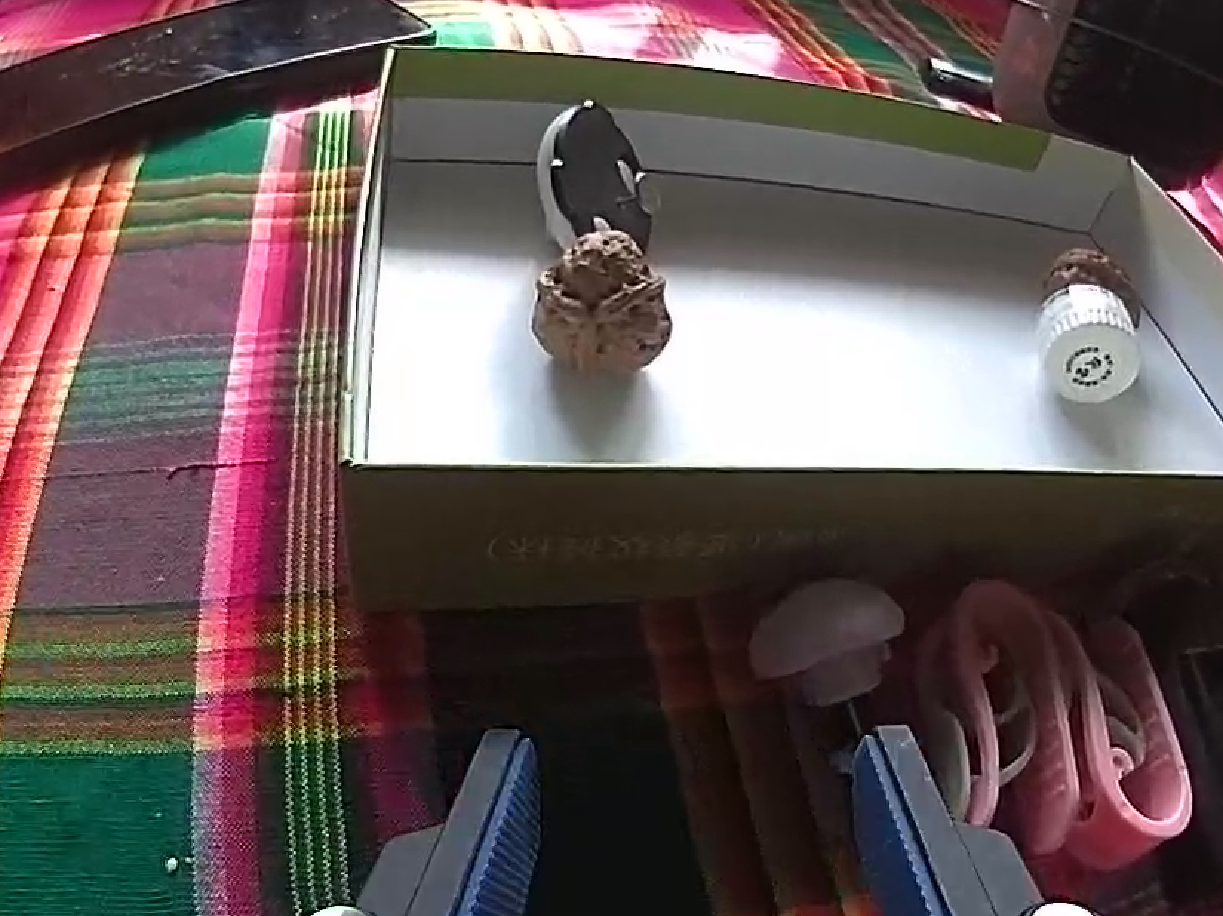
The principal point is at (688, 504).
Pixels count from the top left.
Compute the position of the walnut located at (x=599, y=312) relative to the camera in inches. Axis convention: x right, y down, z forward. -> (-0.7, -1.5, 6.6)
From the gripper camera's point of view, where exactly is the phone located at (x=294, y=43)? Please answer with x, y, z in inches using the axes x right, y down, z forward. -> (-5.1, -6.0, 9.7)
